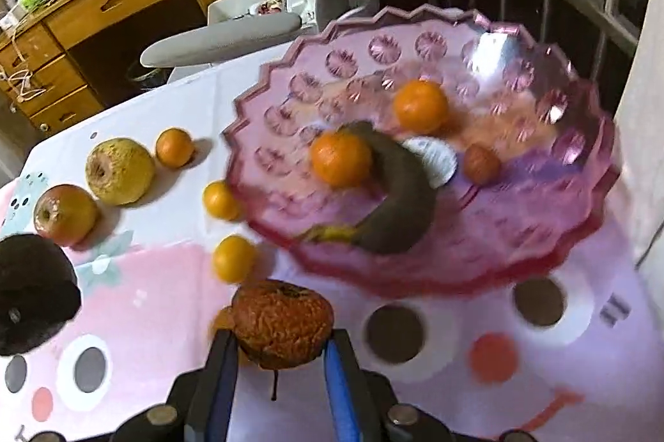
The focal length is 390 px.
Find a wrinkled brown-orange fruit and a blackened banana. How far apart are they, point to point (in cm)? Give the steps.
Wrinkled brown-orange fruit: at (282, 323), depth ~ 10.6 cm
Blackened banana: at (397, 202), depth ~ 23.1 cm
Offset across the image ~ 8.5 cm
Depth offset = 23.1 - 10.6 = 12.5 cm
Distance = sqrt(offset across the image**2 + depth offset**2) = sqrt(8.5**2 + 12.5**2) = 15.1 cm
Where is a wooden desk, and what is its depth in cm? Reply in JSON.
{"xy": [126, 10], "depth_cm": 99.4}
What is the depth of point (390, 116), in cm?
32.0
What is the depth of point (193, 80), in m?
0.46
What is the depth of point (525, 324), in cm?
20.7
